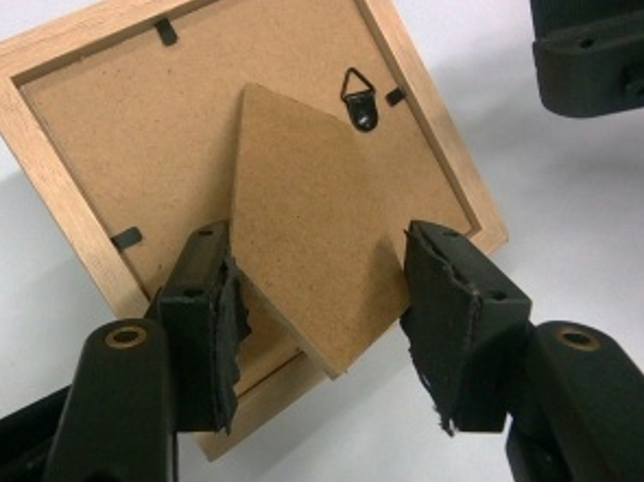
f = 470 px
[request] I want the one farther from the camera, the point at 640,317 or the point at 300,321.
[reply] point at 640,317
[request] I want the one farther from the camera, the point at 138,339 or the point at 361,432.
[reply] point at 361,432
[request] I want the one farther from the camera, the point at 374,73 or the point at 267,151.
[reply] point at 374,73
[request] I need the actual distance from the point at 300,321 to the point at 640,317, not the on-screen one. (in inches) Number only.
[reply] 6.1
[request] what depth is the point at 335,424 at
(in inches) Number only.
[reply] 6.1
